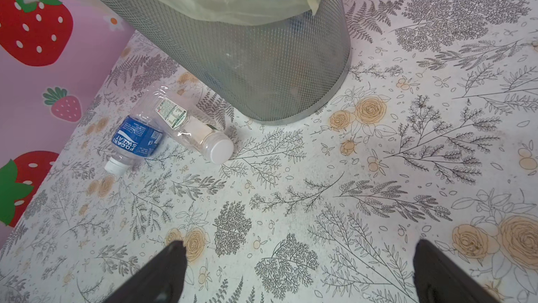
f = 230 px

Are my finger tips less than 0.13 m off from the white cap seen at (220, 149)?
no
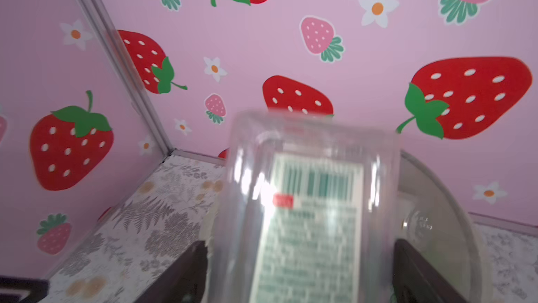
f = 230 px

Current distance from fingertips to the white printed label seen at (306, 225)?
0.020 m
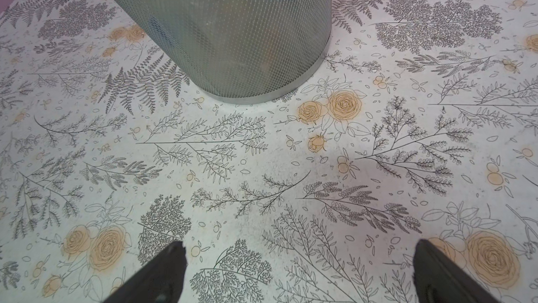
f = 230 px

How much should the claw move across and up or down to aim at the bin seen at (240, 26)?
left by 0.045 m, up by 0.067 m
